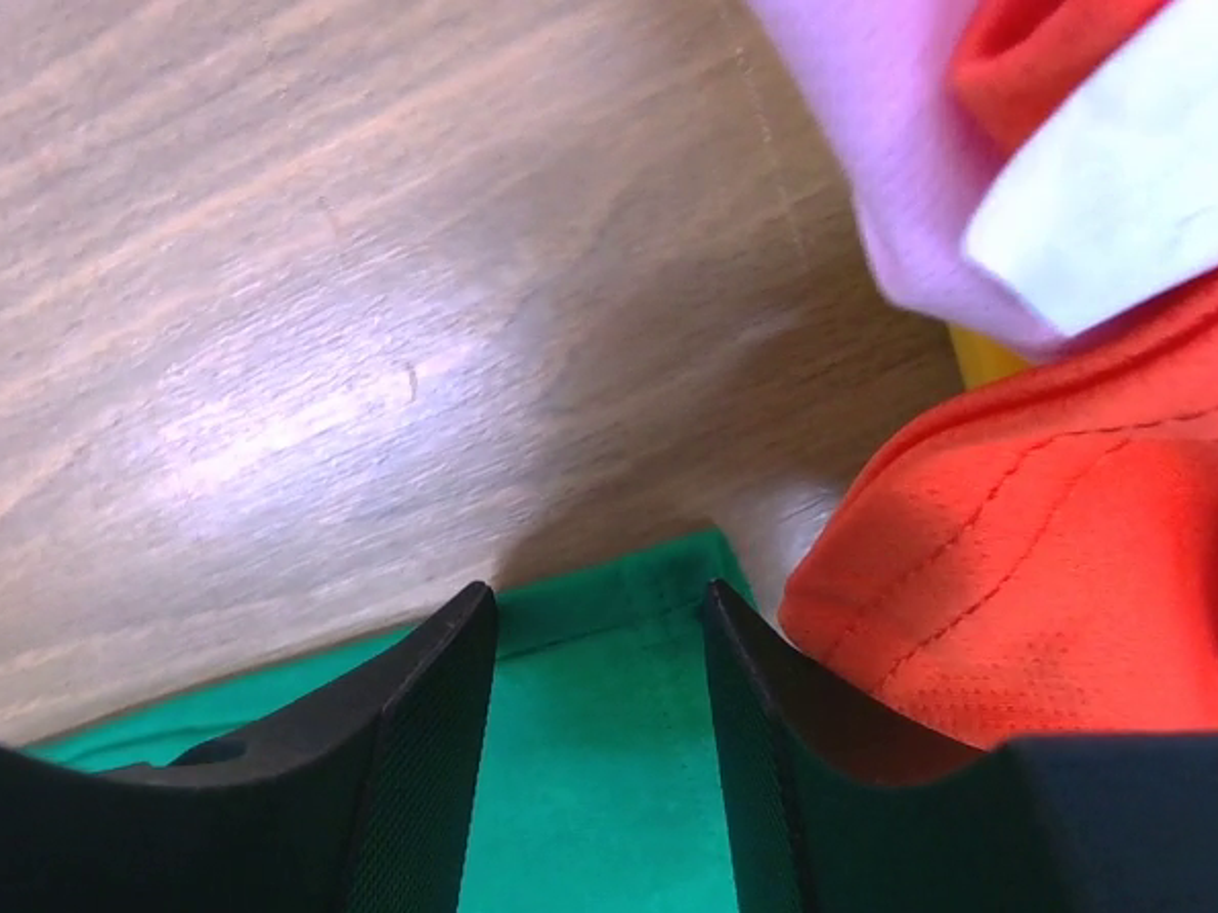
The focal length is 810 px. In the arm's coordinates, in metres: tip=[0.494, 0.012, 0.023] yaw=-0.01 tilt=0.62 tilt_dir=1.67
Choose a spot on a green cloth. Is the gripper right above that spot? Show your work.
Green cloth: at (596, 879)
Spot straight below the gripper: (597, 592)
Gap right in the picture: about -0.002 m
Gap up in the picture: about -0.067 m
Picture right, in the arm's axes = (cos(yaw), sin(yaw)) = (cos(-0.01), sin(-0.01)) = (1.000, -0.010)
Picture up, in the arm's axes = (-sin(yaw), cos(yaw)) = (0.010, 1.000)
Move = gap right * picture right + gap up * picture up = -0.002 * (1.000, -0.010) + (-0.067) * (0.010, 1.000) = (-0.003, -0.067) m
New position = tip + move = (0.494, 0.012) + (-0.003, -0.067) = (0.491, -0.055) m
Distance to move = sqrt((-0.003)^2 + (-0.067)^2) = 0.067 m
Lined up (within 0.02 m)? 0.067 >= 0.02, so no
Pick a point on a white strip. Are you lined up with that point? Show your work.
White strip: at (1143, 185)
Spot straight below the gripper: (597, 592)
Gap right in the picture: about 0.042 m
Gap up in the picture: about 0.062 m
Picture right, in the arm's axes = (cos(yaw), sin(yaw)) = (cos(-0.01), sin(-0.01)) = (1.000, -0.010)
Picture up, in the arm's axes = (-sin(yaw), cos(yaw)) = (0.010, 1.000)
Move = gap right * picture right + gap up * picture up = 0.042 * (1.000, -0.010) + 0.062 * (0.010, 1.000) = (0.043, 0.062) m
New position = tip + move = (0.494, 0.012) + (0.043, 0.062) = (0.537, 0.074) m
Distance to move = sqrt(0.043^2 + 0.062^2) = 0.075 m
Lined up (within 0.02 m)? 0.075 >= 0.02, so no
